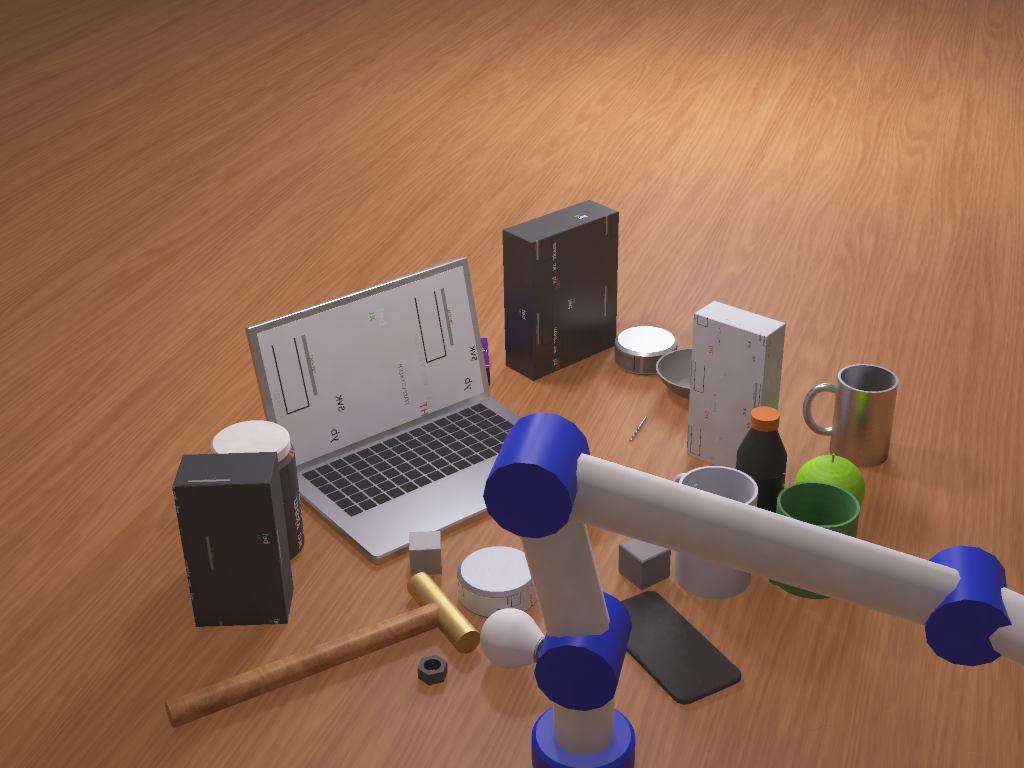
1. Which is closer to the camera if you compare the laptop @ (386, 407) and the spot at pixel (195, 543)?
the spot at pixel (195, 543)
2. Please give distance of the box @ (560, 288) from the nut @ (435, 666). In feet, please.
2.1 feet
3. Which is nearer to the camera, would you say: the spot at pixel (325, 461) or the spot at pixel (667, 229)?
the spot at pixel (325, 461)
